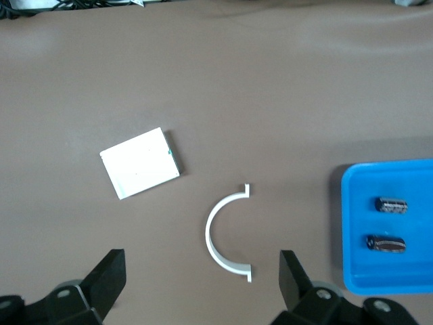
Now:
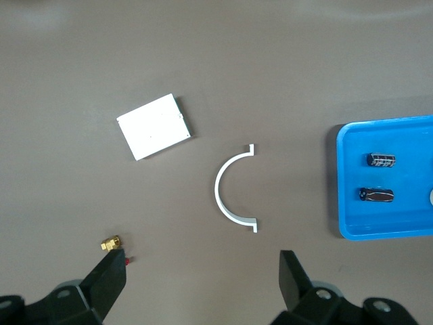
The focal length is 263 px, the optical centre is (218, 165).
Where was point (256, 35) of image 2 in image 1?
[254, 66]
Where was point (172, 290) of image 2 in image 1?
out of view
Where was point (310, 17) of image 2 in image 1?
[313, 49]
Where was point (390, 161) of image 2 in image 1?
[401, 207]
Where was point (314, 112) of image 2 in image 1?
[316, 150]
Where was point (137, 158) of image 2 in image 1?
[121, 196]
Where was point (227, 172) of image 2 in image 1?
[220, 213]
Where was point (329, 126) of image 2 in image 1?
[333, 166]
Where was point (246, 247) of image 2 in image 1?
[239, 297]
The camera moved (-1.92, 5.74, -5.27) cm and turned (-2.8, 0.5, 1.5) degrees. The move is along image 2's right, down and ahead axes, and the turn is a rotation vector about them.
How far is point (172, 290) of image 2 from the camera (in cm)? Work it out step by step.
Match in image 1: out of view, so can't triangulate
Depth ≈ 64.3 cm
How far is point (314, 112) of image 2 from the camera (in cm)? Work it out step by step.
Match in image 1: (316, 150)
Lens distortion: small
Without the rotation = (316, 150) rotated by (2.8, -0.5, -1.5) degrees = (313, 135)
Disparity in y = 135 - 112 = 23 px
Pixels from centre = 135 - 165 = -30 px
Depth = (focal length · move down - pixels from centre · move ahead) / disparity = (263 · 5.74 - (-30) · (-5.27)) / 23 = (1509.62 - 158.1) / 23 = 1351.52 / 23 = 58.8 cm
